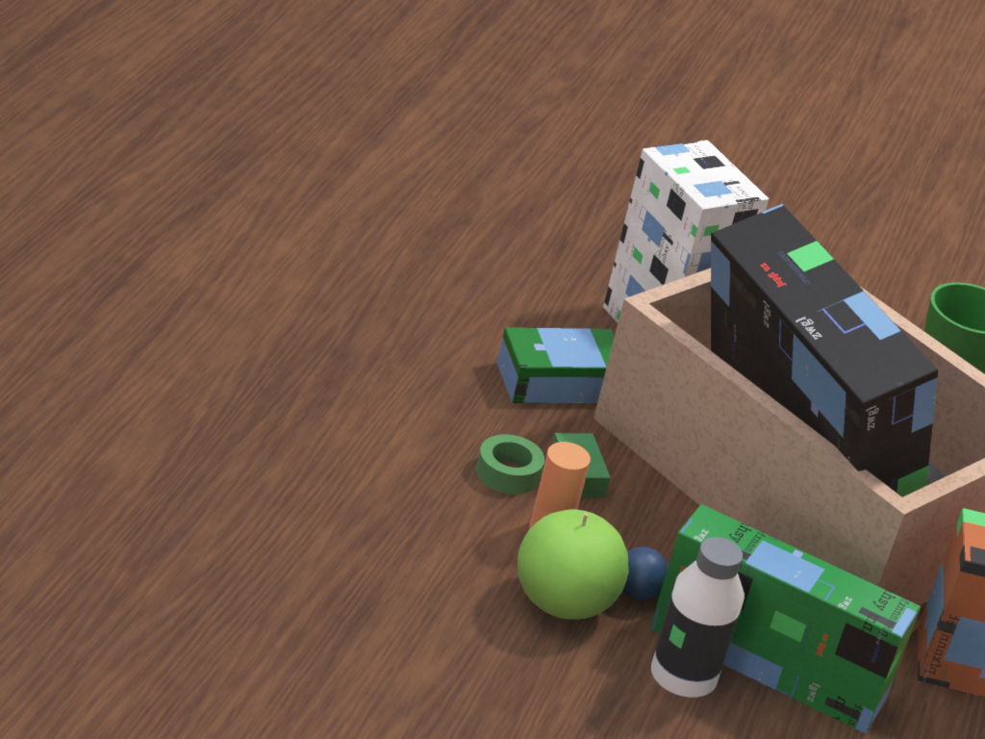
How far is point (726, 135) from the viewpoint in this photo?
237.3 cm

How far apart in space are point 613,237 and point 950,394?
0.41 meters

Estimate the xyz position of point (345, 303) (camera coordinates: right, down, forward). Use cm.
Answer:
(-12.5, -5.6, 201.1)

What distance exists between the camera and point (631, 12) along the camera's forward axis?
8.387ft

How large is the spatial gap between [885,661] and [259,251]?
0.69 m

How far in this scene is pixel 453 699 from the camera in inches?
64.70

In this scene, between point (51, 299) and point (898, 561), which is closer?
point (898, 561)

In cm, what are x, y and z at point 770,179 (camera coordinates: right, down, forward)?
(27.2, -18.6, 231.5)

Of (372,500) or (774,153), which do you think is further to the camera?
(774,153)

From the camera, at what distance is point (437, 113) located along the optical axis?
230.4 cm

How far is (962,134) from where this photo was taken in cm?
246.5

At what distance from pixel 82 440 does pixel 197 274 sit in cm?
25.4

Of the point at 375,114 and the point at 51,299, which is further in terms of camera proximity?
the point at 375,114

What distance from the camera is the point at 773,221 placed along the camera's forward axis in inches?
71.83

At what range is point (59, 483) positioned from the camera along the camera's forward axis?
69.07 inches

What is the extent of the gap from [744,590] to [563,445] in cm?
18.6

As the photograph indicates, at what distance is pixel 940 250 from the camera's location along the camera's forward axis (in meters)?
2.26

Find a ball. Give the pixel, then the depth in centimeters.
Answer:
(644,573), 173.9 centimeters
